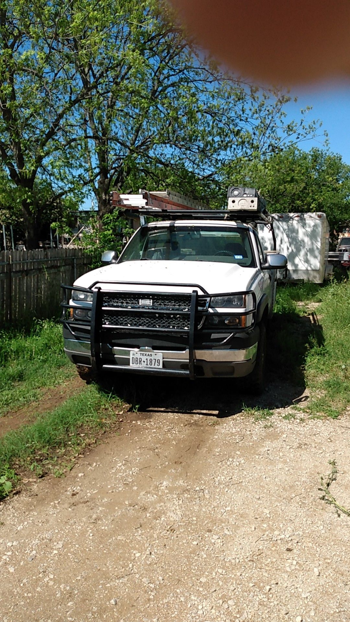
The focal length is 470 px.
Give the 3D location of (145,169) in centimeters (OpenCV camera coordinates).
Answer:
(-79, -377, 1252)

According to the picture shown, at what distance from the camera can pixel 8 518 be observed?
3.21 meters

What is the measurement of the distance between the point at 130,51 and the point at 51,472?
32.2 ft

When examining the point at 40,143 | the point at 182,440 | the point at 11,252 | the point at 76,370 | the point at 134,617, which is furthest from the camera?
the point at 40,143

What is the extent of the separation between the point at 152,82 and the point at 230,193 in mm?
7134

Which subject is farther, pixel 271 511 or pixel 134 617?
pixel 271 511

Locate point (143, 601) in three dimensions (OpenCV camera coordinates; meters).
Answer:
(-0.16, 1.51, 2.44)

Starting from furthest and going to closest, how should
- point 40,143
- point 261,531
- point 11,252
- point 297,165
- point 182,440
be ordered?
point 297,165, point 40,143, point 11,252, point 182,440, point 261,531

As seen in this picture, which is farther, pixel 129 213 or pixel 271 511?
pixel 129 213

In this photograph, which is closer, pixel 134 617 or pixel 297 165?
pixel 134 617

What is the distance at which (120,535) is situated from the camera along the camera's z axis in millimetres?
3002

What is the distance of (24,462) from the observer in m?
3.88

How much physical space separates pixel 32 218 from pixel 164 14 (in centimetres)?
570

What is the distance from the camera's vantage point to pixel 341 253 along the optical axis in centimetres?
1884

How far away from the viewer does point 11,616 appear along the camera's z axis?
2357mm

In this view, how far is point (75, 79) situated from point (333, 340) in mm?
9136

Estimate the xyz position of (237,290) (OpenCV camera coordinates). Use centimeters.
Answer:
(60, -20, 455)

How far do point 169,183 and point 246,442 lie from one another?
9704 mm

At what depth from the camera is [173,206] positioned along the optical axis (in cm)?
830

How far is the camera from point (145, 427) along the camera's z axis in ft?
15.1

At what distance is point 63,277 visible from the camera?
9352mm

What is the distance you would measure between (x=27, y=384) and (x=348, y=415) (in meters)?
3.70

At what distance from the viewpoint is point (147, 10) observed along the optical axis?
38.8ft
